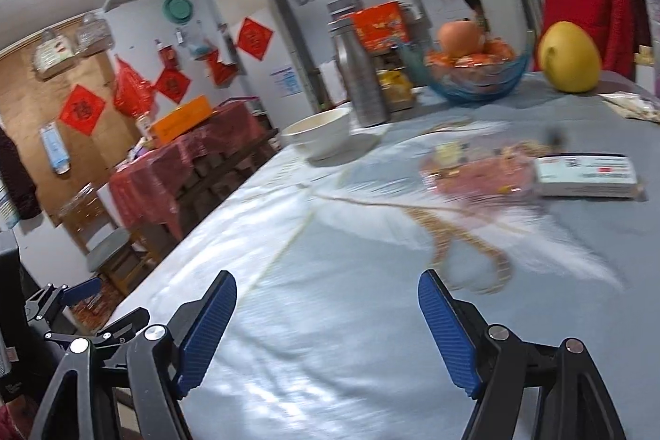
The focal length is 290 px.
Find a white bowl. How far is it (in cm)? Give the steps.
Pixel: (317, 136)
Endpoints: (293, 145), (350, 125)
Span in the image = sqrt((350 - 293)^2 + (145 - 125)^2) = 60 px
Physical span: about 9.0 cm
Depth = focal length * physical span / span in the image = 290 * 9.0 / 60 = 43.5 cm
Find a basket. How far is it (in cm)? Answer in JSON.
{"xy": [480, 83], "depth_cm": 38.8}
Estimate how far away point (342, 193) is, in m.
0.320
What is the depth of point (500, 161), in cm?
22.2
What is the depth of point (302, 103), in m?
2.441
